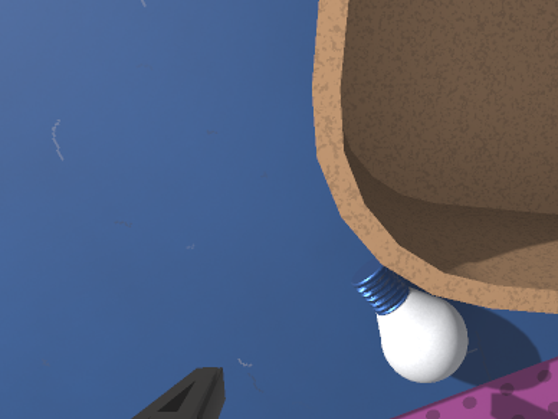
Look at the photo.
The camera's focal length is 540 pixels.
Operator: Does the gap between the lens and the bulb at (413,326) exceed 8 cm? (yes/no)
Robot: Yes.
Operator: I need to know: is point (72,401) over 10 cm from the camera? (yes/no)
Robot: Yes.
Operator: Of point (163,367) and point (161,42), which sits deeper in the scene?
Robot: Point (163,367).
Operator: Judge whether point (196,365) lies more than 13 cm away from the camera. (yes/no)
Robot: Yes.
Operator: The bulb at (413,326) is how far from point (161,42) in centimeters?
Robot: 11.7 cm.
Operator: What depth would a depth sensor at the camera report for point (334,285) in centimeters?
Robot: 18.8 cm.
